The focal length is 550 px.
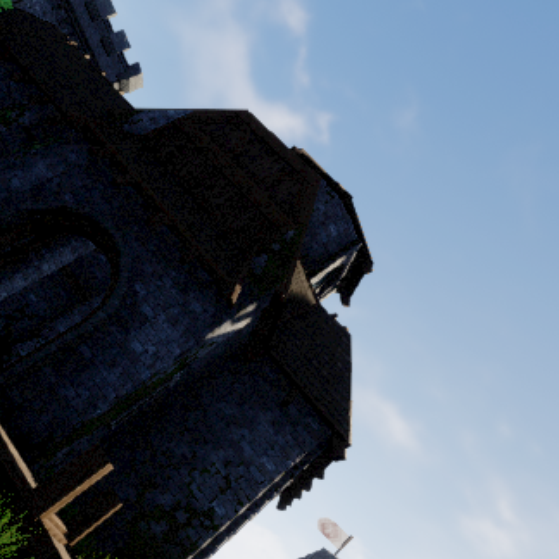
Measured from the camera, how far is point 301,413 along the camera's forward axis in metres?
14.2

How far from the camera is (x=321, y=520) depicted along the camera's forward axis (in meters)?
50.9

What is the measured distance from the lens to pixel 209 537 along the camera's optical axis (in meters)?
12.4

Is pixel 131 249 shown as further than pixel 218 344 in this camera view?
No

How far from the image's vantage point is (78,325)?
1101 cm

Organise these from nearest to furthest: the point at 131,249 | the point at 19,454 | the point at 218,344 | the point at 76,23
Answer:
the point at 19,454
the point at 131,249
the point at 218,344
the point at 76,23

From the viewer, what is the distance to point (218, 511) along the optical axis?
12.7m

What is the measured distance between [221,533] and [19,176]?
31.0 feet

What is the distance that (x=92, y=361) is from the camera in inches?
418

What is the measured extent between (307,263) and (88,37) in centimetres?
2864

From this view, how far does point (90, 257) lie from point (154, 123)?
8.98 m

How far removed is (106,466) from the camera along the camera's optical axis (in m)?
7.35

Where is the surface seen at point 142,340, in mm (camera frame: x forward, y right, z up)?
(11031, -2821, -1163)

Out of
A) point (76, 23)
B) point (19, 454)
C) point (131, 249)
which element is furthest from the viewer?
point (76, 23)

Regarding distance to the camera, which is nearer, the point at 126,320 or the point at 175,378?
the point at 126,320

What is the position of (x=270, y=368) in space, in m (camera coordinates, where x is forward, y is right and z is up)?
(14.59, -0.36, -2.18)

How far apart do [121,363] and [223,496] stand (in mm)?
4236

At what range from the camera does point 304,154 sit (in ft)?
61.1

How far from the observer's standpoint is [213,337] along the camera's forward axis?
11674mm

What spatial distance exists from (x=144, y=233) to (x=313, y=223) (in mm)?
6950

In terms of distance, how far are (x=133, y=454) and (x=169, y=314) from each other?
3.74 meters

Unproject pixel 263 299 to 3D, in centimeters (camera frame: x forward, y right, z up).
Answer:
(1215, -44, -35)
